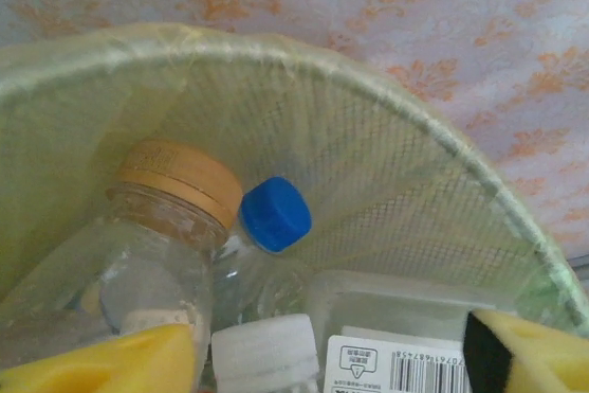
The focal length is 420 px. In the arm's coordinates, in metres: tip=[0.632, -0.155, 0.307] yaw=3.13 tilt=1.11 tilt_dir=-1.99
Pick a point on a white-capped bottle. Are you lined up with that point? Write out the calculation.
White-capped bottle: at (265, 360)
Going straight down, the gripper lands at: (262, 347)
Error right in the picture ≈ 0.002 m
Error up in the picture ≈ -0.004 m
Picture right, in the arm's axes = (cos(yaw), sin(yaw)) = (cos(3.13), sin(3.13)) = (-1.000, 0.012)
Picture up, in the arm's axes = (-sin(yaw), cos(yaw)) = (-0.012, -1.000)
Move = error right * picture right + error up * picture up = 0.002 * (-1.000, 0.012) + (-0.004) * (-0.012, -1.000) = (-0.002, 0.004) m
Goal = tip + move = (0.632, -0.155) + (-0.002, 0.004) = (0.630, -0.151) m
Distance to move = sqrt((-0.002)^2 + 0.004^2) = 0.004 m
Lined up (within 0.02 m)? 0.004 < 0.02, so yes
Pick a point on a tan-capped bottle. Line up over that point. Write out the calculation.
Tan-capped bottle: at (177, 184)
Going straight down, the gripper lands at: (262, 347)
Error right in the picture ≈ -0.029 m
Error up in the picture ≈ 0.046 m
Picture right, in the arm's axes = (cos(yaw), sin(yaw)) = (cos(3.13), sin(3.13)) = (-1.000, 0.012)
Picture up, in the arm's axes = (-sin(yaw), cos(yaw)) = (-0.012, -1.000)
Move = error right * picture right + error up * picture up = -0.029 * (-1.000, 0.012) + 0.046 * (-0.012, -1.000) = (0.028, -0.046) m
Goal = tip + move = (0.632, -0.155) + (0.028, -0.046) = (0.660, -0.201) m
Distance to move = sqrt(0.028^2 + (-0.046)^2) = 0.054 m
Lined up before the move (within 0.02 m)? 0.054 >= 0.02, so no
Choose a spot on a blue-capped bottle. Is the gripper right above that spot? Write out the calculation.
Blue-capped bottle: at (275, 214)
Going straight down, the gripper lands at: (262, 347)
Error right in the picture ≈ 0.023 m
Error up in the picture ≈ 0.060 m
Picture right, in the arm's axes = (cos(yaw), sin(yaw)) = (cos(3.13), sin(3.13)) = (-1.000, 0.012)
Picture up, in the arm's axes = (-sin(yaw), cos(yaw)) = (-0.012, -1.000)
Move = error right * picture right + error up * picture up = 0.023 * (-1.000, 0.012) + 0.060 * (-0.012, -1.000) = (-0.024, -0.060) m
Goal = tip + move = (0.632, -0.155) + (-0.024, -0.060) = (0.608, -0.215) m
Distance to move = sqrt((-0.024)^2 + (-0.060)^2) = 0.065 m
Lined up (within 0.02 m)? 0.065 >= 0.02, so no
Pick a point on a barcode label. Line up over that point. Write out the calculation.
Barcode label: at (411, 374)
Going straight down, the gripper lands at: (262, 347)
Error right in the picture ≈ 0.070 m
Error up in the picture ≈ -0.004 m
Picture right, in the arm's axes = (cos(yaw), sin(yaw)) = (cos(3.13), sin(3.13)) = (-1.000, 0.012)
Picture up, in the arm's axes = (-sin(yaw), cos(yaw)) = (-0.012, -1.000)
Move = error right * picture right + error up * picture up = 0.070 * (-1.000, 0.012) + (-0.004) * (-0.012, -1.000) = (-0.070, 0.005) m
Goal = tip + move = (0.632, -0.155) + (-0.070, 0.005) = (0.562, -0.150) m
Distance to move = sqrt((-0.070)^2 + 0.005^2) = 0.070 m
Lined up before the move (within 0.02 m)? 0.070 >= 0.02, so no
